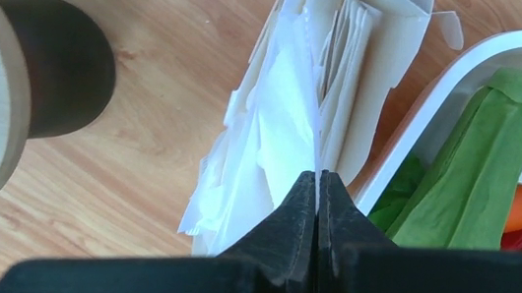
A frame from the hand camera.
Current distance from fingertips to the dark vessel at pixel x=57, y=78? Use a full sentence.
The straight-line distance between the gripper tips and the dark vessel at pixel x=57, y=78 is 0.15 m.

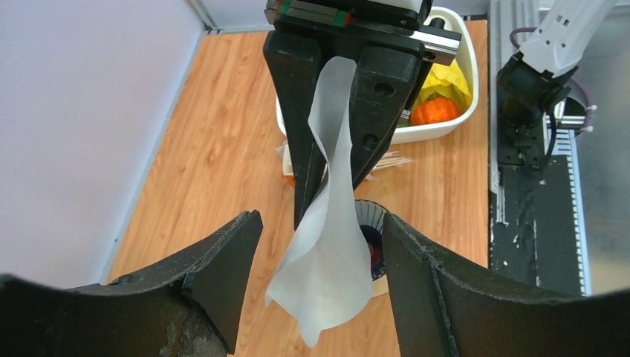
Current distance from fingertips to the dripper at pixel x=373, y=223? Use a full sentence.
The straight-line distance between the gripper tips and the dripper at pixel x=373, y=223 is 0.27 m.

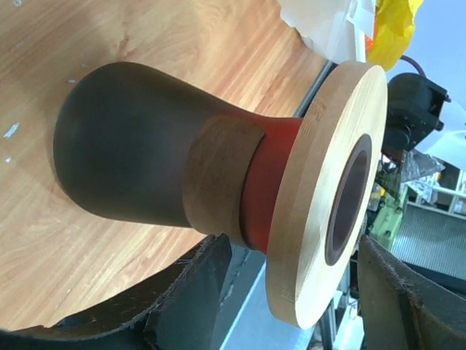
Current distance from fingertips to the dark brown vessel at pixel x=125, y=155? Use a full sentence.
The straight-line distance between the gripper tips and the dark brown vessel at pixel x=125, y=155 is 0.10 m.

